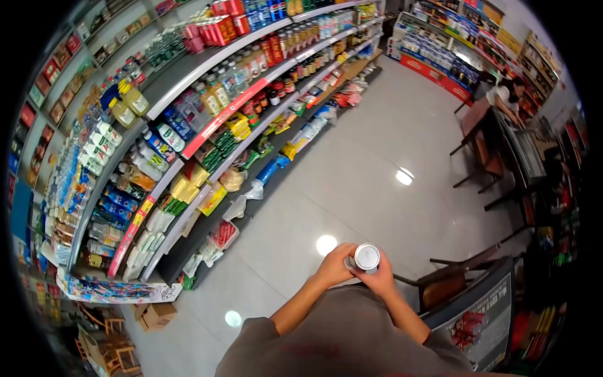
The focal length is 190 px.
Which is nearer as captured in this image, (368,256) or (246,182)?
(368,256)

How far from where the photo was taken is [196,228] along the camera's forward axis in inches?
50.80

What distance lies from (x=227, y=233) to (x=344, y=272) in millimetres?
1210

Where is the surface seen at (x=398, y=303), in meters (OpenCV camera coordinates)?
(0.251, 0.278, 0.389)

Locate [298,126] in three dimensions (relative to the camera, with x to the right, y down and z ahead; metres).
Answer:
(-0.021, -0.584, 1.577)

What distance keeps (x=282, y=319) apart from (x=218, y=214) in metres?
1.085

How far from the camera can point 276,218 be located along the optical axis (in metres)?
1.628

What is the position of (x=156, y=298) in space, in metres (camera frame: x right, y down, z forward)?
(-1.188, 0.857, 1.075)

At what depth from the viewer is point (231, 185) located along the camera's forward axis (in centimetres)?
125.2

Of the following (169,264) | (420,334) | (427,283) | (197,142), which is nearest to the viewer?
(420,334)

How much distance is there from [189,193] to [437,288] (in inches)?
60.24

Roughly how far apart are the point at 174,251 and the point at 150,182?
28.40 inches

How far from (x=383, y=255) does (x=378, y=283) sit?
0.245 ft

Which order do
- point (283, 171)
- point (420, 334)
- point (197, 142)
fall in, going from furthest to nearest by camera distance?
point (283, 171)
point (197, 142)
point (420, 334)

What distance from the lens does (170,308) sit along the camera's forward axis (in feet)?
4.219

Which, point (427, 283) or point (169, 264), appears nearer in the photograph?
point (427, 283)

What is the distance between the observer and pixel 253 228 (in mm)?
1574

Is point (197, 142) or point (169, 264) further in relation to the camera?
point (169, 264)

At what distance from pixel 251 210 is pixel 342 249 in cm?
121.5

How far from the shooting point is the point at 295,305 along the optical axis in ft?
1.432

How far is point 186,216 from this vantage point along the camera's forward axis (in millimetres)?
1043

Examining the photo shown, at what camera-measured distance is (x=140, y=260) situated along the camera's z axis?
0.821 meters

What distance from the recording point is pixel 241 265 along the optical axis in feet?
5.088
